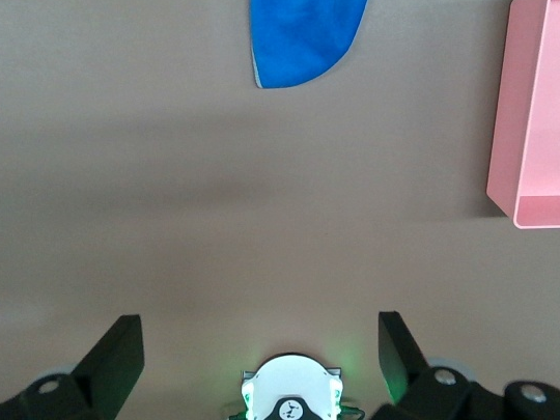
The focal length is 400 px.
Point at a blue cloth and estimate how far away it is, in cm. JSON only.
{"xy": [305, 7], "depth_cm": 54.4}
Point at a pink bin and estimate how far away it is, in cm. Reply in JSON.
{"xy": [554, 150], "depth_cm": 62.1}
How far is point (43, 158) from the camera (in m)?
0.628
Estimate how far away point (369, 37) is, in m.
0.581
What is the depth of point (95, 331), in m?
0.724
